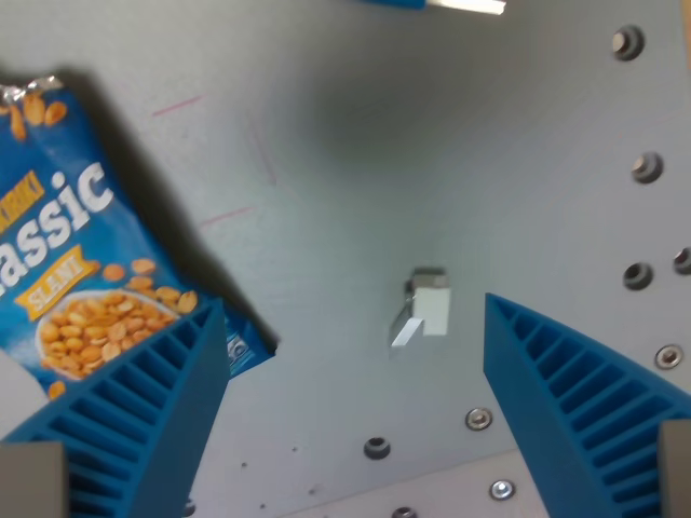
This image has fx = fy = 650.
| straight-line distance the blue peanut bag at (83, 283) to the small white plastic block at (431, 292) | 19.4 centimetres |
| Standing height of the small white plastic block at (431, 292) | 2.2 centimetres |
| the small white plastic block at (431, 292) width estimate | 2.2 centimetres |
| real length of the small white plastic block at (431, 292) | 3.7 centimetres |
